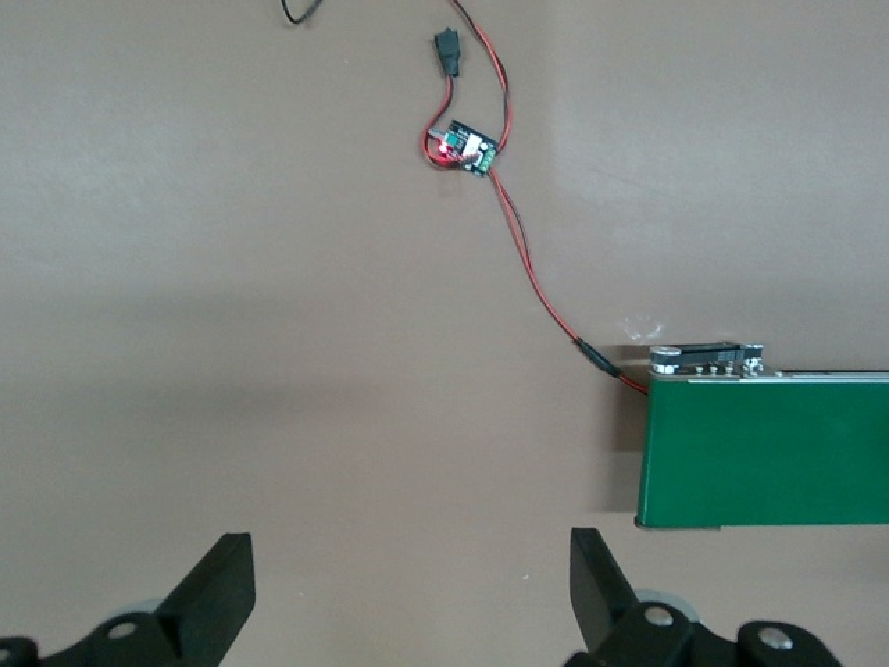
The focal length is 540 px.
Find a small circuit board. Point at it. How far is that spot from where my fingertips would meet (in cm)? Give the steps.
Where the fingertips would meet: at (415, 543), depth ≈ 16.4 cm
Small circuit board: at (461, 142), depth ≈ 50.0 cm
Forward = object depth − fingertip depth = 50.0 − 16.4 = 33.6 cm
Right of the fingertips ≈ 2.2 cm
Down from the fingertips ≈ -24.6 cm
Distance = √(forward² + right² + down²) = √(33.6² + 2.2² + (-24.6)²) = 41.7 cm
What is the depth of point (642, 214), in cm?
52.9
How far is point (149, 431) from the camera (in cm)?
54.9
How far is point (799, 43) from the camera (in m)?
0.503
